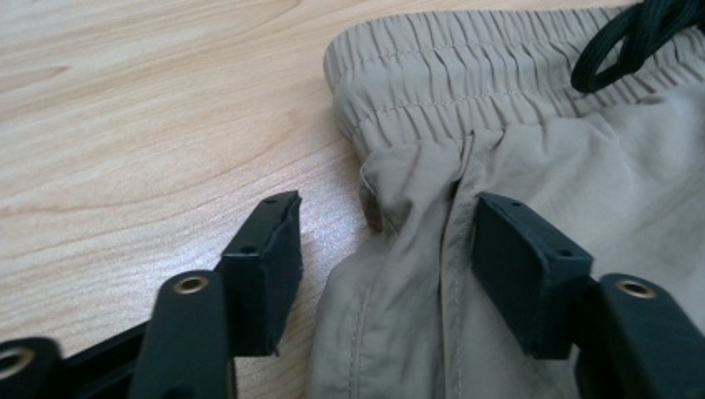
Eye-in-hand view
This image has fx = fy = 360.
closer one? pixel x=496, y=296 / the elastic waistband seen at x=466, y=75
Pixel x=496, y=296
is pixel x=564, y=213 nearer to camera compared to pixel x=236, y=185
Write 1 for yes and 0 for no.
1
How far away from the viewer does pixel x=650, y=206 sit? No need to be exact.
Around 10 centimetres
